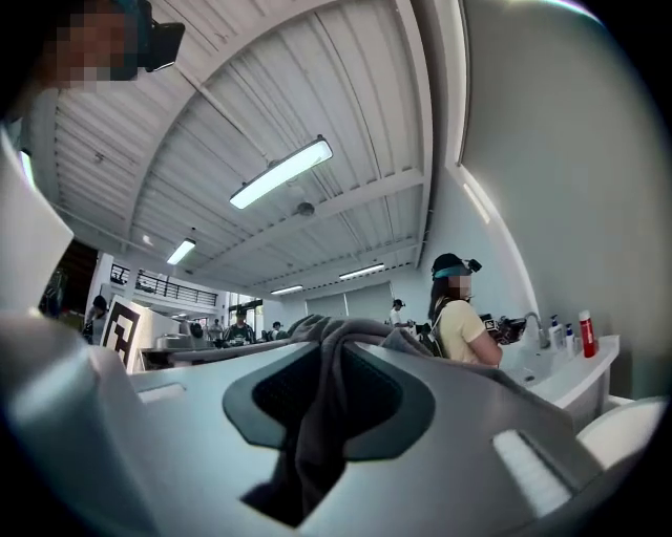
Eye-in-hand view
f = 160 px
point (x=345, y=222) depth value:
266.4 cm
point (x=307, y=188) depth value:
188.0 cm
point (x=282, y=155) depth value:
142.7 cm
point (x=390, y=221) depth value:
278.0 cm
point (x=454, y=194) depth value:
146.3 cm
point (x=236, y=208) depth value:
197.1 cm
